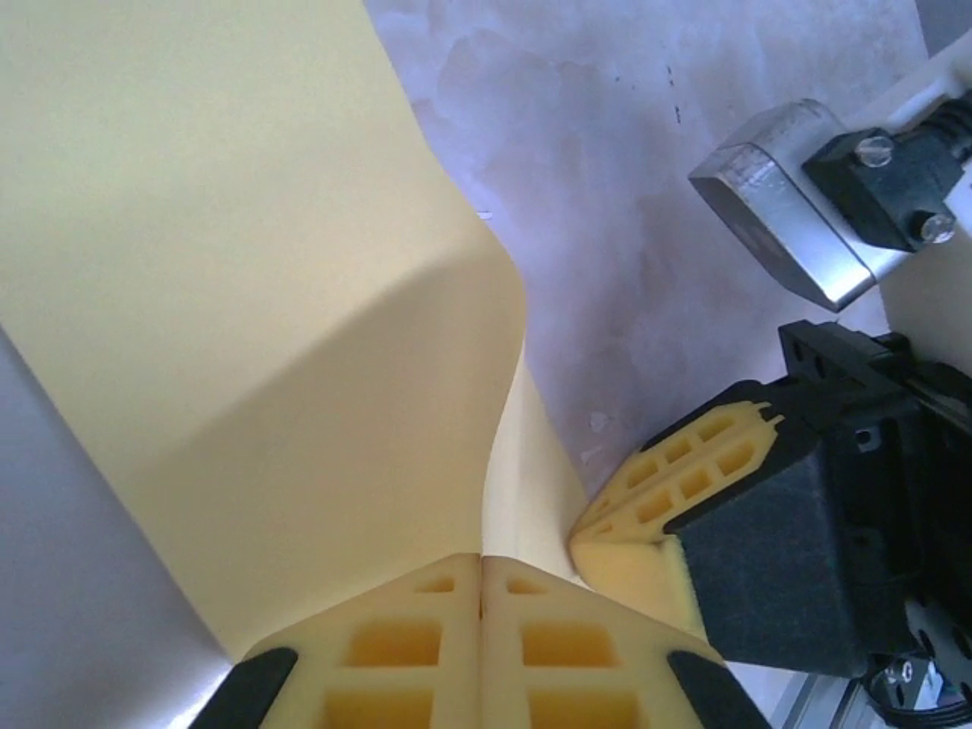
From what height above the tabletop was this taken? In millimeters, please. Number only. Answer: 124
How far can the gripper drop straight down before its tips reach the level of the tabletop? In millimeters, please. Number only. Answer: 47
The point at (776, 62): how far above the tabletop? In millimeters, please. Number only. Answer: 0
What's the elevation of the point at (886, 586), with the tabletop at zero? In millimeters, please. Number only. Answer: 68
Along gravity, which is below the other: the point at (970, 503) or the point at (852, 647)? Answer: point at (852, 647)
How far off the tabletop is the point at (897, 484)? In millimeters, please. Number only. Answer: 73
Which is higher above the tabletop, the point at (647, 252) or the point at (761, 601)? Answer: point at (761, 601)
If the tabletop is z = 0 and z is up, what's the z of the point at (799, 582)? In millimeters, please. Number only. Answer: 57
